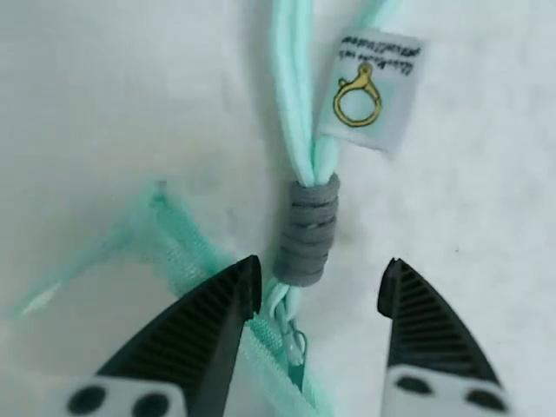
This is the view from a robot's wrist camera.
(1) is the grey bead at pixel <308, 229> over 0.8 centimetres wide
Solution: yes
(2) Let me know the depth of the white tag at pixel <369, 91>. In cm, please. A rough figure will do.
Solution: 13 centimetres
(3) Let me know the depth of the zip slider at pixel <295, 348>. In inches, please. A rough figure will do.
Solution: 6 inches
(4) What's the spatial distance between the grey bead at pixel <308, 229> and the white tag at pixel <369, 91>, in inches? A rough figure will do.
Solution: 2 inches
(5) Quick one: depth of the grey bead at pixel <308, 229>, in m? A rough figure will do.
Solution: 0.14 metres
